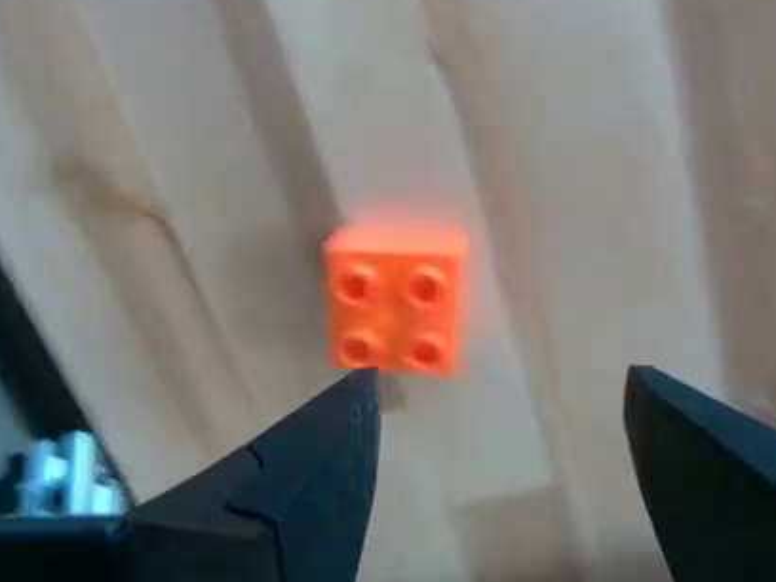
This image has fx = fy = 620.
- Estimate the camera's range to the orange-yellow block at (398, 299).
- 15 centimetres
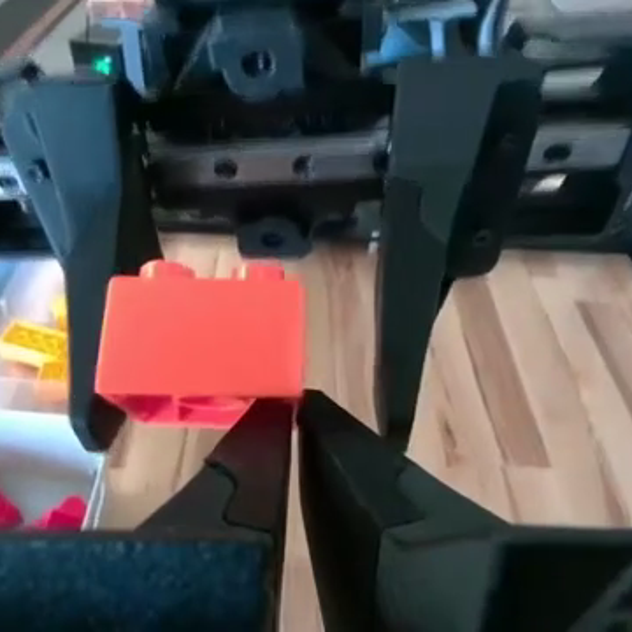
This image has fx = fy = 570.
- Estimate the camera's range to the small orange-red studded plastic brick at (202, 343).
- 10 centimetres
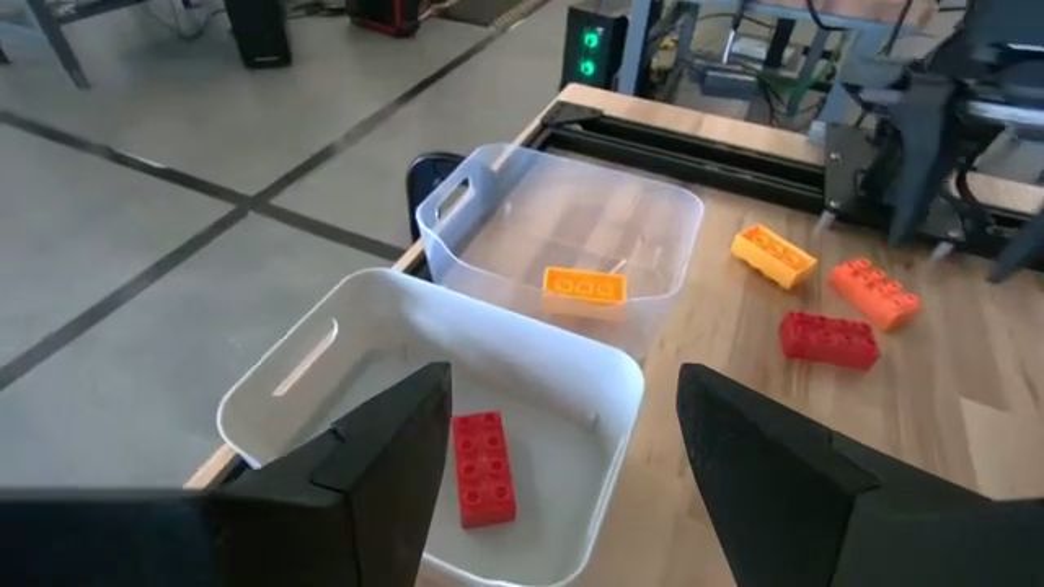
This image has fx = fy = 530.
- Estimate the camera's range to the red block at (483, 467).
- 30 centimetres
